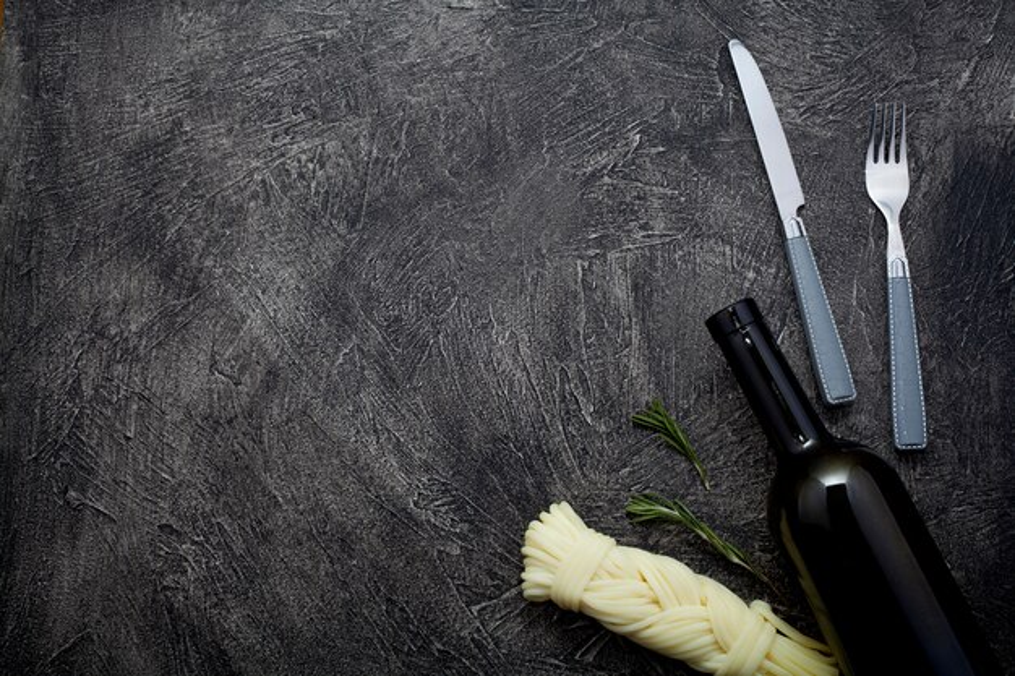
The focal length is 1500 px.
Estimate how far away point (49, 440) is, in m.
0.932
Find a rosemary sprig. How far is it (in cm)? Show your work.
Position in the image: (689, 521)
Edge pixels: (633, 495), (774, 587)
Apparent span = √((774 - 633)² + (587 - 495)²) = 168 px
Actual span ≈ 9.9 cm
Depth = focal length · actual span / apparent span = 1500 · 9.9 / 168 = 88.4 cm
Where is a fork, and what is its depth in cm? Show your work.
Position in the image: (897, 266)
Edge pixels: (884, 104), (913, 448)
Apparent span = √((913 - 884)² + (448 - 104)²) = 345 px
Actual span ≈ 20.5 cm
Depth = focal length · actual span / apparent span = 1500 · 20.5 / 345 = 89.1 cm
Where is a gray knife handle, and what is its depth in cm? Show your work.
Position in the image: (905, 368)
Edge pixels: (890, 266), (912, 449)
Apparent span = √((912 - 890)² + (449 - 266)²) = 184 px
Actual span ≈ 10.9 cm
Depth = focal length · actual span / apparent span = 1500 · 10.9 / 184 = 88.9 cm
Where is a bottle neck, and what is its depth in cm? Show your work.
Position in the image: (767, 380)
Edge pixels: (725, 308), (808, 449)
Apparent span = √((808 - 725)² + (449 - 308)²) = 164 px
Actual span ≈ 8.9 cm
Depth = focal length · actual span / apparent span = 1500 · 8.9 / 164 = 81.4 cm
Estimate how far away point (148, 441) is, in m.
0.928
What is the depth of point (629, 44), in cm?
94.1
